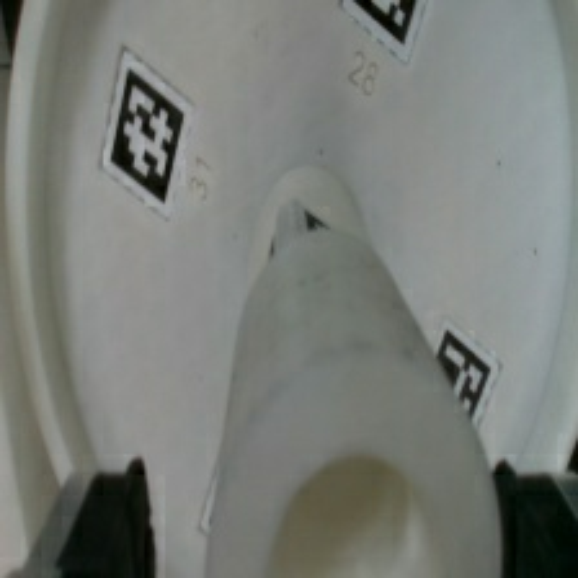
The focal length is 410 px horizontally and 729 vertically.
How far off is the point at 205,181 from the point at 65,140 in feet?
0.157

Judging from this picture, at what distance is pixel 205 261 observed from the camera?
149 mm

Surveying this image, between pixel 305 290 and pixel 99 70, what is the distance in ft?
0.341

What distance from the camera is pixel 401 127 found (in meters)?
0.141

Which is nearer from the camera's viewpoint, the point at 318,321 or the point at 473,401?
the point at 318,321

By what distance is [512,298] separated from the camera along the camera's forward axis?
15.1 centimetres

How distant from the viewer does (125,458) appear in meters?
0.162

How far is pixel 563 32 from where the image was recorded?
134 mm

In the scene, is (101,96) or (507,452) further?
(507,452)

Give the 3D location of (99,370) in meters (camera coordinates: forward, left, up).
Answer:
(0.156, 0.074, -0.018)

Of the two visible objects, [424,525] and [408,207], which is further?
[408,207]

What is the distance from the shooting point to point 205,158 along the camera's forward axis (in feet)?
0.468

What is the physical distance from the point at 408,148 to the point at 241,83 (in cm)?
5.9

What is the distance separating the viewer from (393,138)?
0.142m

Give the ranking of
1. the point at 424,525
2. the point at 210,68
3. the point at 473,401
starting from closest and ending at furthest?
the point at 424,525
the point at 210,68
the point at 473,401

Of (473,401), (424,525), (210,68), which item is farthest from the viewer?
(473,401)

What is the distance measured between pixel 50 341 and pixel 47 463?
1.09 inches

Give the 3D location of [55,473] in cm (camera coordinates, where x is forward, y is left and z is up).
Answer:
(15.3, 8.9, -4.0)

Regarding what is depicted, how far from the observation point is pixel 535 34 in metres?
0.135

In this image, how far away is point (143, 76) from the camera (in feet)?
0.452

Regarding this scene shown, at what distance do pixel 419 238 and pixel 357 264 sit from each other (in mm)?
79

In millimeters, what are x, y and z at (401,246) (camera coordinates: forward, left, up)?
(148, -39, 8)
